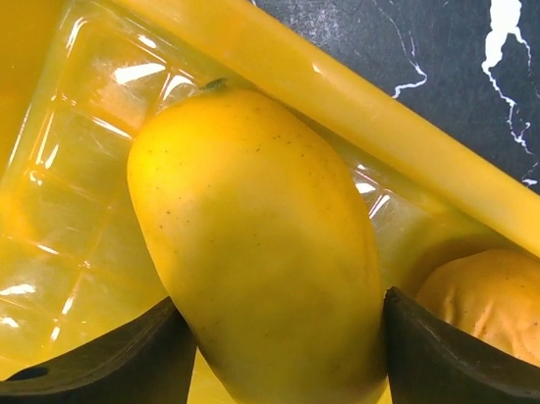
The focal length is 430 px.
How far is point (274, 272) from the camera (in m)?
0.103
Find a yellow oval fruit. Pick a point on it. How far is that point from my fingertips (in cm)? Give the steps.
Where the fingertips would meet: at (273, 290), depth ≈ 14.9 cm
Yellow oval fruit: at (250, 208), depth ≈ 9.7 cm
Ahead = object depth - fingertip depth = 9.7 - 14.9 = -5.2 cm
Right of the fingertips ≈ -0.3 cm
Down from the fingertips ≈ -2.5 cm
Straight-line distance = √(ahead² + right² + down²) = √((-5.2)² + (-0.3)² + (-2.5)²) = 5.8 cm
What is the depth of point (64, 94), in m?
0.130
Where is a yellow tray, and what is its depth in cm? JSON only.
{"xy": [48, 274], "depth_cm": 15.2}
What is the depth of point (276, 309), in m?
0.107
